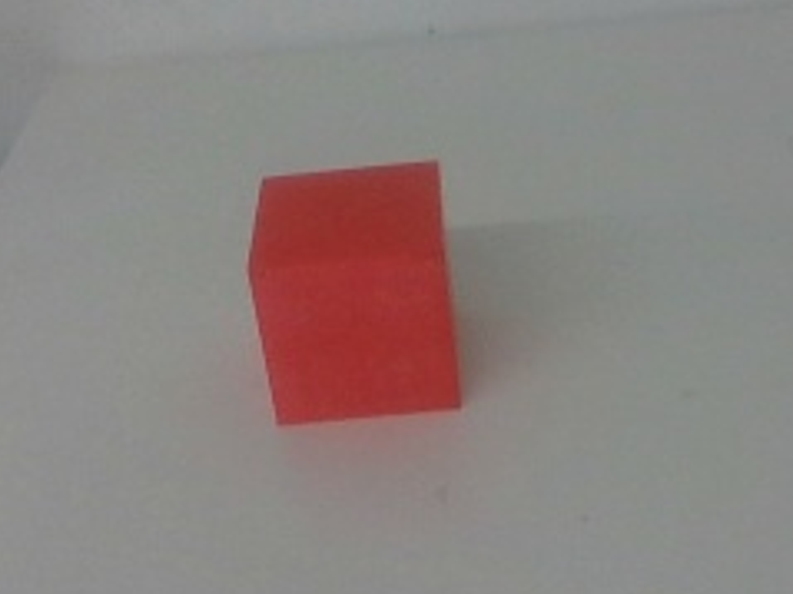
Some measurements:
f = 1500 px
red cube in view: yes
